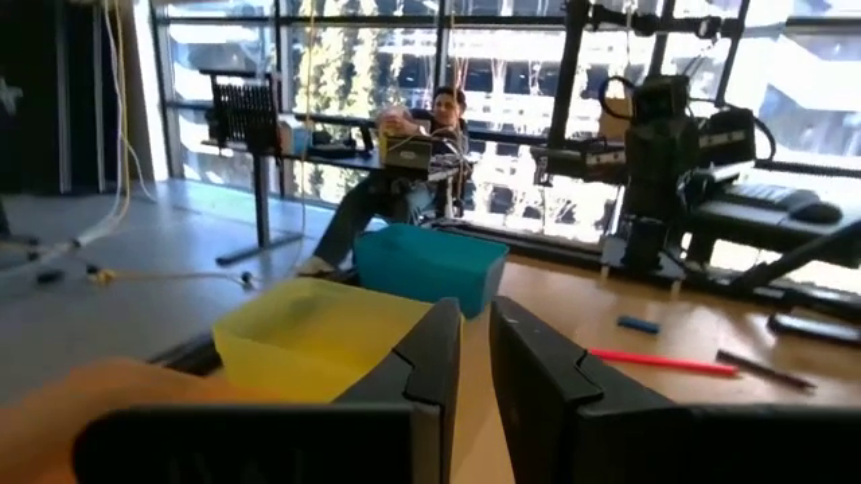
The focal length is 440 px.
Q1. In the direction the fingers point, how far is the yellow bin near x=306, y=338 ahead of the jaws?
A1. 29.9 cm

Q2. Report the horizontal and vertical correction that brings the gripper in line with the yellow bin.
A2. left by 14.6 cm; down by 19.0 cm

